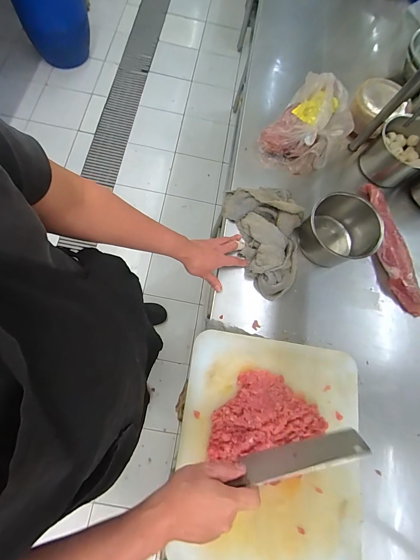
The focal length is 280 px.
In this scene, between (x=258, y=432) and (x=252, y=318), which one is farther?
(x=252, y=318)

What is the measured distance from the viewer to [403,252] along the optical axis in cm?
70.2

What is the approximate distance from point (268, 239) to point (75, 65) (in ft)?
6.052

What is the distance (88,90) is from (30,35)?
0.403 meters

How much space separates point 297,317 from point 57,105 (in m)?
1.984

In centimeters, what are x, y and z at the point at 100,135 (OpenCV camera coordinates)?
(-68.4, -90.2, 164.0)

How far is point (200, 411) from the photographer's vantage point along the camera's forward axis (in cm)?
57.2

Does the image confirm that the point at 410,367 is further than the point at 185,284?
No

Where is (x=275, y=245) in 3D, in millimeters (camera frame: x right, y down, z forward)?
(149, -82, 650)

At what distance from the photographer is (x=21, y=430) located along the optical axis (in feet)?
0.468

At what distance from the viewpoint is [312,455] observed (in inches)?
17.64

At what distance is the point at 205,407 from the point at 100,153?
1654 mm

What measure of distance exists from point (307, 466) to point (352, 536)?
24.6 cm

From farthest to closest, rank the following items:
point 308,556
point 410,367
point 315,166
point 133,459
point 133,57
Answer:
point 133,57, point 133,459, point 315,166, point 410,367, point 308,556

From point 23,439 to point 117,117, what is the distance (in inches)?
76.97

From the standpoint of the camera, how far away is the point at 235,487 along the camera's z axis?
0.421 meters

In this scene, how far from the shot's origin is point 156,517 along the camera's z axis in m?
0.377

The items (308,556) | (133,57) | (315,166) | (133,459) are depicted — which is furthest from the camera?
(133,57)

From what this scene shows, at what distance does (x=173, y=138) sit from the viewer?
1.695 metres

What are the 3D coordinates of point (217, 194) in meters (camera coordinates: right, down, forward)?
(0.041, -0.521, 1.663)

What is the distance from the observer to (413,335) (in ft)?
2.280

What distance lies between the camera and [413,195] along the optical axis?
80.7cm

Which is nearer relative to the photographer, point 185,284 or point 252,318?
point 252,318
